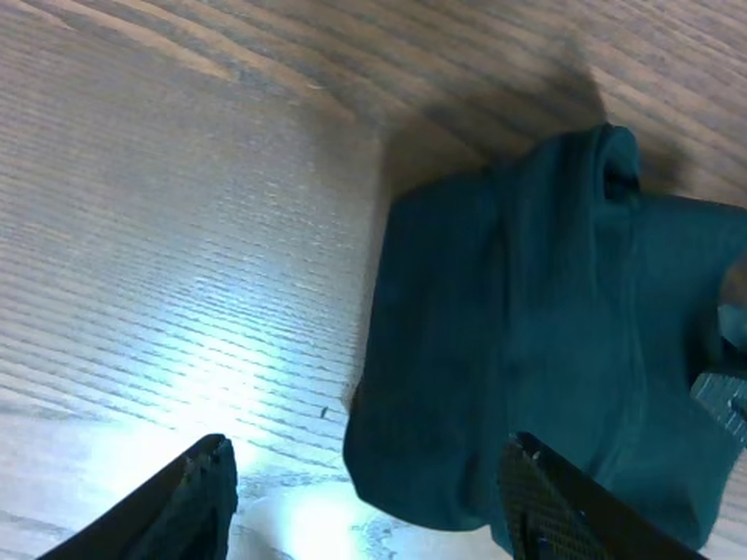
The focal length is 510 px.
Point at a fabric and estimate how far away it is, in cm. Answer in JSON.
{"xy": [543, 325], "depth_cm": 20.4}
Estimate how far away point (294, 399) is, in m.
0.268
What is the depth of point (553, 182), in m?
0.208
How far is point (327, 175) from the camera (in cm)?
25.2
